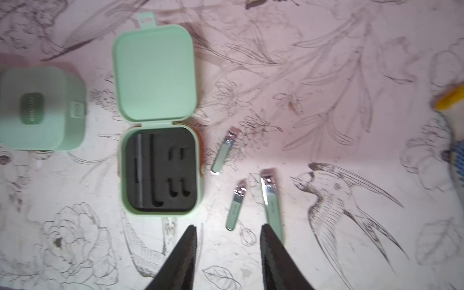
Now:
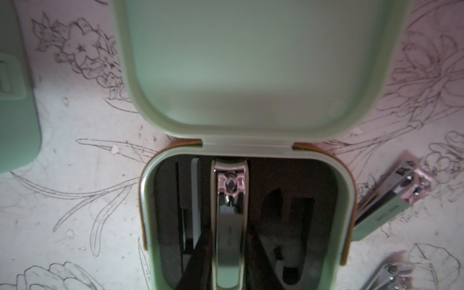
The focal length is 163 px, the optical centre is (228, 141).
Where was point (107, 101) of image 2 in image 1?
[112, 117]
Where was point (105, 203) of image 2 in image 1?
[105, 164]
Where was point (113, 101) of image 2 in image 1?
[114, 117]
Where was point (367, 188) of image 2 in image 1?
[219, 145]
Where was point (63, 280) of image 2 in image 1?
[78, 215]
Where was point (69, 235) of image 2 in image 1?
[86, 185]
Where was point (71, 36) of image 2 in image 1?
[102, 95]
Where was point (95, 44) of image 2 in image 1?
[110, 97]
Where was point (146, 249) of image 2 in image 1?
[118, 176]
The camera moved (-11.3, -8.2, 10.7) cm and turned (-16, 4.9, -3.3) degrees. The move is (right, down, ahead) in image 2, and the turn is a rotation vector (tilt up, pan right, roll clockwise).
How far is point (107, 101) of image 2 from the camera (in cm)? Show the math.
Same point in image 1: (112, 117)
Lens distortion: small
With the camera's turn undone = (112, 117) rotated by (16, -4.9, 3.3) degrees = (80, 55)
Disparity in y = 55 − 101 = -46 px
Pixels from centre = 55 − 141 = -86 px
Depth = (focal length × move down − pixels from centre × move ahead) ÷ disparity = (163 × (-8.2) − (-86) × 10.7) ÷ (-46) = (-1336.6 − (-920.2)) ÷ (-46) = -416.4 ÷ (-46) = 9.1 cm
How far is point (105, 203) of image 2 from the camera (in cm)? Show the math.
Same point in image 1: (105, 164)
Lens distortion: small
With the camera's turn undone = (105, 164) rotated by (16, -4.9, 3.3) degrees = (81, 110)
Disparity in y = 110 − 203 = -93 px
Pixels from centre = 110 − 141 = -31 px
Depth = (focal length × move down − pixels from centre × move ahead) ÷ disparity = (163 × (-8.2) − (-31) × 10.7) ÷ (-93) = (-1336.6 − (-331.7)) ÷ (-93) = -1004.9 ÷ (-93) = 10.8 cm
